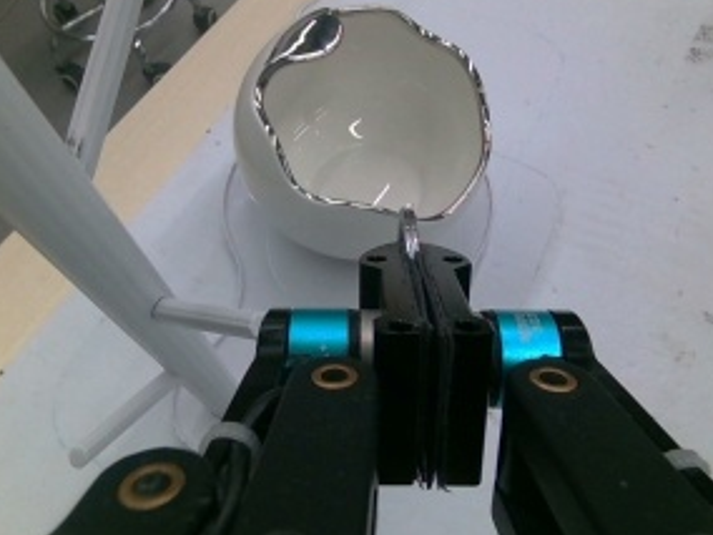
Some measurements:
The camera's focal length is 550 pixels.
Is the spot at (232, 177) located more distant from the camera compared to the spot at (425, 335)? Yes.
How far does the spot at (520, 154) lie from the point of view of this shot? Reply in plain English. The depth is 373 millimetres.
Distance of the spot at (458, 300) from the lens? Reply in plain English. It's roughly 94 millimetres from the lens.
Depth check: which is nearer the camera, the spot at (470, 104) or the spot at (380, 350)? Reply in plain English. The nearer one is the spot at (380, 350).
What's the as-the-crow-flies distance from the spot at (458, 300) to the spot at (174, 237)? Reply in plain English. Approximately 276 millimetres.
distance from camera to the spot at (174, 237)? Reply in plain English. 337 millimetres from the camera.
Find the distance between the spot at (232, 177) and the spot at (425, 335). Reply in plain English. I get 287 millimetres.
